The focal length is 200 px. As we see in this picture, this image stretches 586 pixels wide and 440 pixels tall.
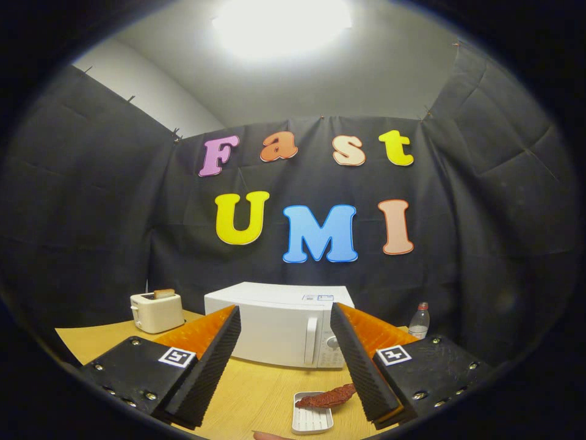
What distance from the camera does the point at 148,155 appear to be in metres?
1.006

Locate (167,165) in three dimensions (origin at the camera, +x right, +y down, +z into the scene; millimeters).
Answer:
(-875, -452, 1161)

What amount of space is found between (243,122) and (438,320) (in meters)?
3.193

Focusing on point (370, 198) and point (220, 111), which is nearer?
point (370, 198)

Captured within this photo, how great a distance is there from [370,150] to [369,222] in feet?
1.580

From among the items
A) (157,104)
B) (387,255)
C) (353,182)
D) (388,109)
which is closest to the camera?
(387,255)

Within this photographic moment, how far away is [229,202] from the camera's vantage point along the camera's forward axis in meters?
1.032

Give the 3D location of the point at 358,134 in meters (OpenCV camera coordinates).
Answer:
(0.392, -0.584, 1.051)

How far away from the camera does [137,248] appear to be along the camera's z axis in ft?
2.882

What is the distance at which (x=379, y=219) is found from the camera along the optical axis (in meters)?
0.869

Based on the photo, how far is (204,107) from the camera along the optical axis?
83.39 inches

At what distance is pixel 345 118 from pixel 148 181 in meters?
1.334

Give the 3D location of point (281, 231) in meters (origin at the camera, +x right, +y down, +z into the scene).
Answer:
(-0.052, 0.063, 0.930)

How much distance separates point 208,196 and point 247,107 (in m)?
1.944

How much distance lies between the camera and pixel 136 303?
482mm

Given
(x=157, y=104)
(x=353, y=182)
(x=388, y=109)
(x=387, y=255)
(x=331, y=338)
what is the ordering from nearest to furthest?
(x=331, y=338) < (x=387, y=255) < (x=353, y=182) < (x=157, y=104) < (x=388, y=109)

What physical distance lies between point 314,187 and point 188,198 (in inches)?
28.87

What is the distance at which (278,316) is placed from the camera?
0.421 m

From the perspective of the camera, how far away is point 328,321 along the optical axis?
39.3cm

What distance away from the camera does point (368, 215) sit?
2.898 ft

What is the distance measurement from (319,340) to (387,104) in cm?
274.3

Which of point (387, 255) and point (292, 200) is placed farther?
point (292, 200)

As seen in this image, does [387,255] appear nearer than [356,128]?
Yes
